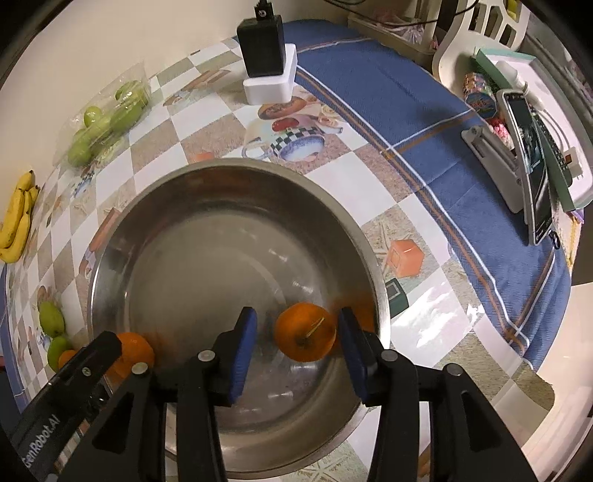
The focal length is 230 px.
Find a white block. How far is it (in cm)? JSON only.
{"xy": [274, 89], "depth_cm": 19.1}
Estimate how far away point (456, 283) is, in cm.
15.0
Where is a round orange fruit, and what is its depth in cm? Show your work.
Location: (303, 328)
Edges: (277, 318), (332, 346)
Size in pixels = sqrt((332 - 277)**2 + (346 - 318)**2) = 62 px
Physical size ~ 3.6 cm
Distance from the camera = focal length * physical size / size in pixels = 230 * 3.6 / 62 = 13.4 cm
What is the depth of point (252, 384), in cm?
14.6
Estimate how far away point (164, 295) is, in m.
0.165
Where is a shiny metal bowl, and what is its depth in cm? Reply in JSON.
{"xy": [221, 236], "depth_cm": 17.3}
